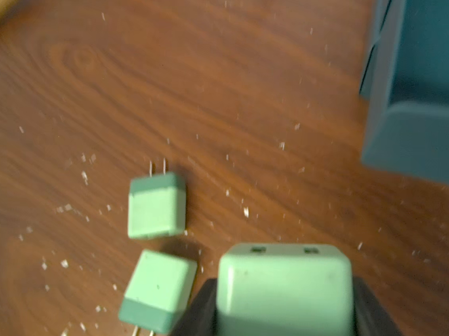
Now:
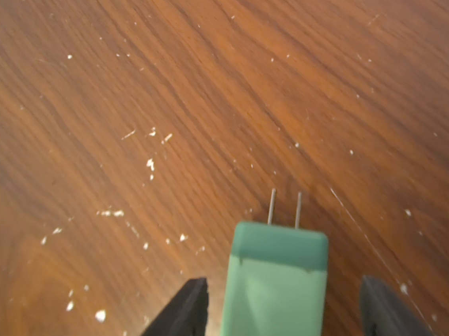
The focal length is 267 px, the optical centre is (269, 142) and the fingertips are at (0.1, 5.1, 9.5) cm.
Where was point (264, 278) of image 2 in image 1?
[146, 200]
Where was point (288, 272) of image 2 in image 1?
[157, 193]
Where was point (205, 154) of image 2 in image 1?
[117, 160]
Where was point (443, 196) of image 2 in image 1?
[243, 144]
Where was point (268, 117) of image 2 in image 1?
[151, 131]
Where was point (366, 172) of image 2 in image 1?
[205, 144]
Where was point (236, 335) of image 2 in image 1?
[134, 229]
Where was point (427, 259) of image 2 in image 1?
[237, 175]
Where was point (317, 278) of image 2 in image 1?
[171, 191]
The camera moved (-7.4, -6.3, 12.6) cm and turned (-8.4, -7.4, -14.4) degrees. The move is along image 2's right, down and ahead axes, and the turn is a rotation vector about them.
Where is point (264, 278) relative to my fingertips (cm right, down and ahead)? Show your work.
In image 1: (146, 200)
Lens distortion: small
Without the rotation = (146, 200) rotated by (8.4, 7.4, 14.4) degrees = (182, 132)
Disparity in y = 132 − 278 = -146 px
Pixels from centre = 132 − 142 = -10 px
Depth = (focal length × move down − pixels from centre × move ahead) ÷ disparity = (267 × (-6.3) − (-10) × 12.6) ÷ (-146) = (-1682.1 − (-126)) ÷ (-146) = -1556.1 ÷ (-146) = 10.7 cm
Right of the camera ≈ -0.2 cm
Down from the camera ≈ 5.1 cm
From the fingertips = (right, down, depth) − fingertips = (-0.2, 5.1, 10.7) − (0.1, 5.1, 9.5) = (-0.3, 0.0, 1.2) cm
Would closing now pinch that exact spot? maybe
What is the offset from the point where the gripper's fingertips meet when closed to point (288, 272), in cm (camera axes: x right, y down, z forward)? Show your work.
In image 1: (157, 193)
Lens distortion: small
Without the rotation = (157, 193) rotated by (8.4, 7.4, 14.4) degrees = (192, 129)
Disparity in y = 129 − 272 = -143 px
Pixels from centre = 129 − 142 = -13 px
Depth = (focal length × move down − pixels from centre × move ahead) ÷ disparity = (267 × (-6.3) − (-13) × 12.6) ÷ (-143) = (-1682.1 − (-163.8)) ÷ (-143) = -1518.3 ÷ (-143) = 10.6 cm
Right of the camera ≈ 0.8 cm
Down from the camera ≈ 4.8 cm
From the fingertips = (right, down, depth) − fingertips = (0.8, 4.8, 10.6) − (0.1, 5.1, 9.5) = (0.7, -0.3, 1.1) cm
Would closing now pinch that exact spot? maybe
